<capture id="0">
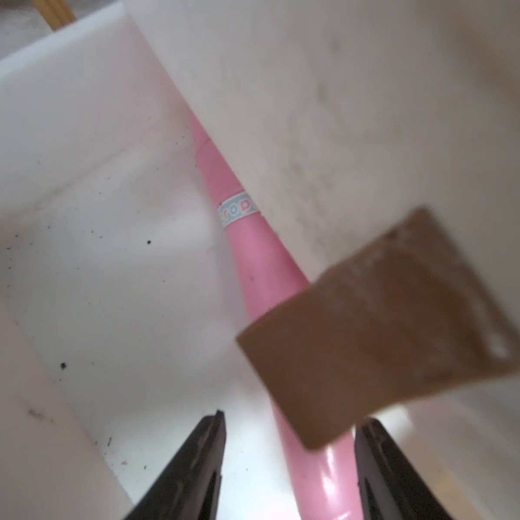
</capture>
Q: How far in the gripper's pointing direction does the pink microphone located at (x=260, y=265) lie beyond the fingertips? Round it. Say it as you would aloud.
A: Two inches
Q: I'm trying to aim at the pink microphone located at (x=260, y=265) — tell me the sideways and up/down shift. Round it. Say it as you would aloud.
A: Left: zero inches, up: one inch
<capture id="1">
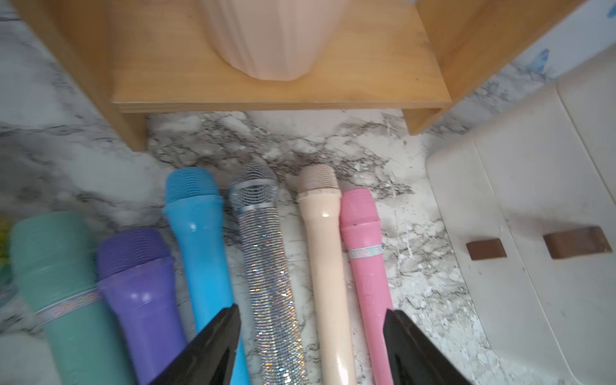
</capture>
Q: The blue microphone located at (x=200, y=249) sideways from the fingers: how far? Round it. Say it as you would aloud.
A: Left: four inches
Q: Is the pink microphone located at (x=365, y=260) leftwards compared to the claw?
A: No
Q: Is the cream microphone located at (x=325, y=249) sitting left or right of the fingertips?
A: Right
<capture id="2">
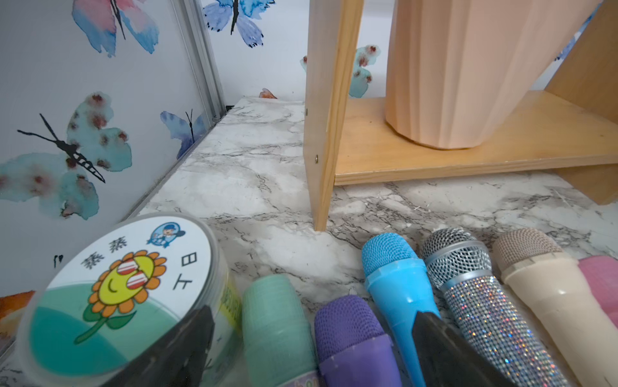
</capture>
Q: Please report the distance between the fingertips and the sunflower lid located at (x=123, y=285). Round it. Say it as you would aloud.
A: Four inches
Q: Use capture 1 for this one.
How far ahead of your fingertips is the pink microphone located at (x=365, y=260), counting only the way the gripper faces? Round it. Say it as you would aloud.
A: Four inches
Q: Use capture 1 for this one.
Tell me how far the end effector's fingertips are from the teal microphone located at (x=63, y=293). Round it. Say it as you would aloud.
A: Seven inches
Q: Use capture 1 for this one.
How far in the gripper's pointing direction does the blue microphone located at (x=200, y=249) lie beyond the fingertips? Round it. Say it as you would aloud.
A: Three inches
